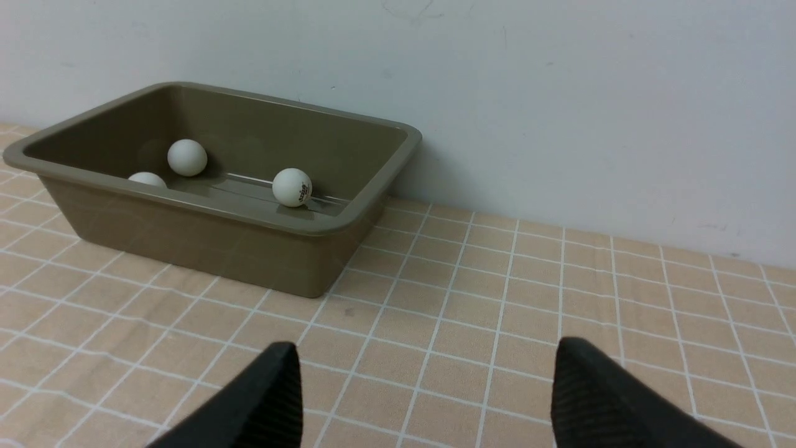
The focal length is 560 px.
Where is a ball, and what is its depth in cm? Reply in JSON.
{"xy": [291, 185], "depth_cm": 57.0}
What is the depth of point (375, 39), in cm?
55.2
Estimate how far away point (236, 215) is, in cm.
39.9
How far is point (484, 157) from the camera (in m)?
0.59
